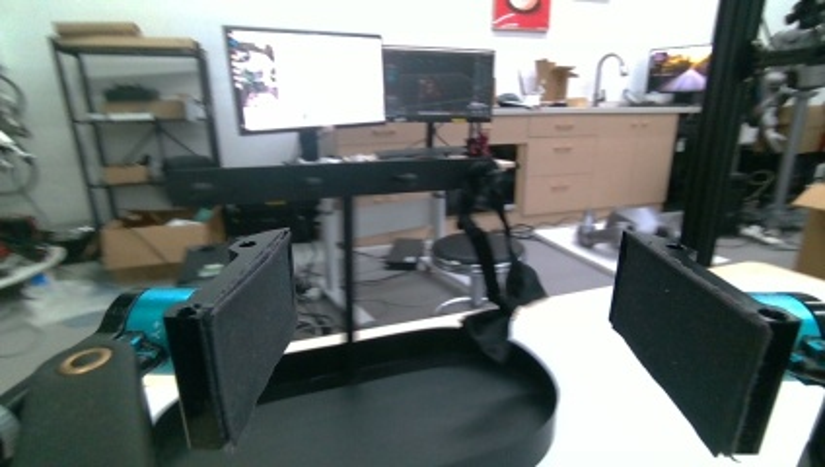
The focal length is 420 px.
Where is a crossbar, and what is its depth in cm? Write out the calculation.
Location: (333, 176)
Opposite edges: (164, 187), (464, 176)
Apparent size = sqrt((464 - 164)^2 + (187 - 176)^2) = 300 px
Physical size: about 21.2 cm
Distance = focal length * physical size / apparent size = 420 * 21.2 / 300 = 29.7 cm
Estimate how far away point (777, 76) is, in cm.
292.6
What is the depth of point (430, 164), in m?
0.326
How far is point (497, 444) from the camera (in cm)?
30.3
